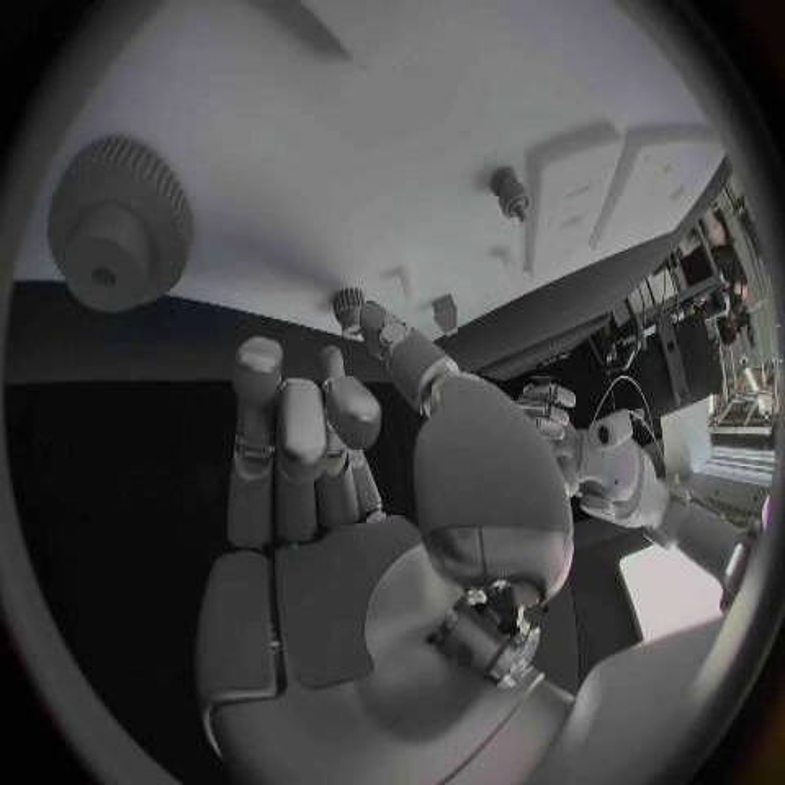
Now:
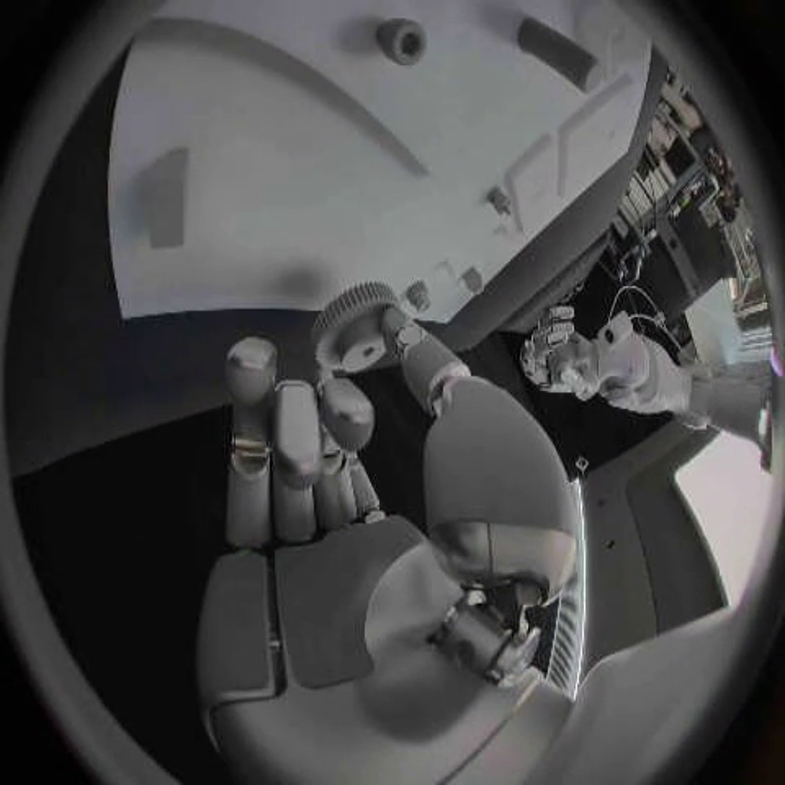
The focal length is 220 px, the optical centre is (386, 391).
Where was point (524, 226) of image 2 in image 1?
[534, 264]
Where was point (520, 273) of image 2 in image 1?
[510, 325]
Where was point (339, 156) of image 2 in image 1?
out of view
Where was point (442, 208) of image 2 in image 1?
[394, 157]
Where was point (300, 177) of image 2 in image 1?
out of view
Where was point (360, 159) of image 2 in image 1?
out of view
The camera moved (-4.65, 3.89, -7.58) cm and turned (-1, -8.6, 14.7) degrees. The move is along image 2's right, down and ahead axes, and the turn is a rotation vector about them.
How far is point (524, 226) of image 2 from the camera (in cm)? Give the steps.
Same point in image 1: (534, 264)
Lens distortion: too large to triangulate
Depth by eye ~ 19.9 cm
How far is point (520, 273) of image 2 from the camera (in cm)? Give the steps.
Same point in image 1: (510, 325)
Lens distortion: too large to triangulate
Depth by eye ~ 36.9 cm
